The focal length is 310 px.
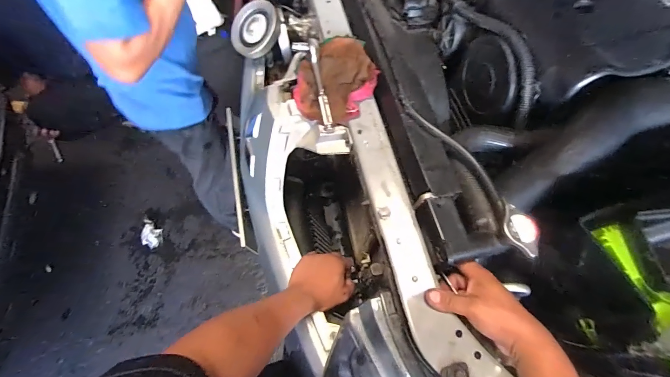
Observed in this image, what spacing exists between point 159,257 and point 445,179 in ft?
4.85

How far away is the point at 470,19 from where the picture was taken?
56.6cm

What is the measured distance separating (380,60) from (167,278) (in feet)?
4.67

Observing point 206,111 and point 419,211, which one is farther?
point 206,111

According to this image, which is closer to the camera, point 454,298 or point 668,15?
point 454,298

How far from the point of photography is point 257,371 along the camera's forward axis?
38.4 cm

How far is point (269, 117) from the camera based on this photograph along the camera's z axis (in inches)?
22.82

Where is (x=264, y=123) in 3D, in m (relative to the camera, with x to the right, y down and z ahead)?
(-0.138, -0.126, 0.603)

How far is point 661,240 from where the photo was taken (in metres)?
0.36

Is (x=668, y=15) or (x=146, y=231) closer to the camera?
(x=668, y=15)

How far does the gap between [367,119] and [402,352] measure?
1.143 ft

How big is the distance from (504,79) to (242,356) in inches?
22.64

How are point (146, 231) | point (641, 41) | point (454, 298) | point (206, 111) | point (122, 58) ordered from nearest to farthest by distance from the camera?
1. point (454, 298)
2. point (641, 41)
3. point (122, 58)
4. point (206, 111)
5. point (146, 231)

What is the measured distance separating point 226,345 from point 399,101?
0.41 meters

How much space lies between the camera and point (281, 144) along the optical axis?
1.908 feet

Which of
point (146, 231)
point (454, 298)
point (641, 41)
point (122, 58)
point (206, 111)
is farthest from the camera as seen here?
point (146, 231)

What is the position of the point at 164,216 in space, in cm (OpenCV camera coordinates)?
(-85.5, 14.1, 155.3)

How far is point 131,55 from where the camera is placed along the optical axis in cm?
56.6

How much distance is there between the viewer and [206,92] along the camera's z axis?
2.936 ft

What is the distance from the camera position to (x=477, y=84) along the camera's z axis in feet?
1.98

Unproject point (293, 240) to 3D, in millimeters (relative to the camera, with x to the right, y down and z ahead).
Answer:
(-83, 103, 618)

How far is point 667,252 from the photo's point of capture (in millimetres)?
358

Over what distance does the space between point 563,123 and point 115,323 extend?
174.3cm
